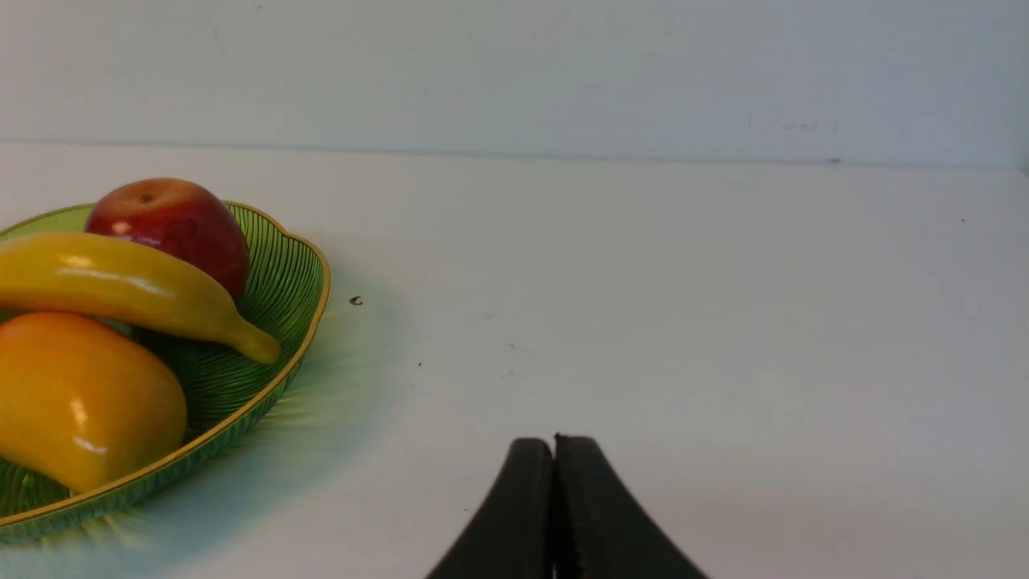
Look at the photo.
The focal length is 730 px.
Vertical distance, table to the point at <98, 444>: 49 mm
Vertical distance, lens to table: 256 mm
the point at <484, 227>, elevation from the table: 0 mm
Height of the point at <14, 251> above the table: 87 mm
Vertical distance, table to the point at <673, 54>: 82 mm
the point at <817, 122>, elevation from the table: 34 mm
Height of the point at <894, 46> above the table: 91 mm
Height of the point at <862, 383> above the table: 0 mm
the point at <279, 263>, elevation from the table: 30 mm
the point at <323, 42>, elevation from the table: 85 mm
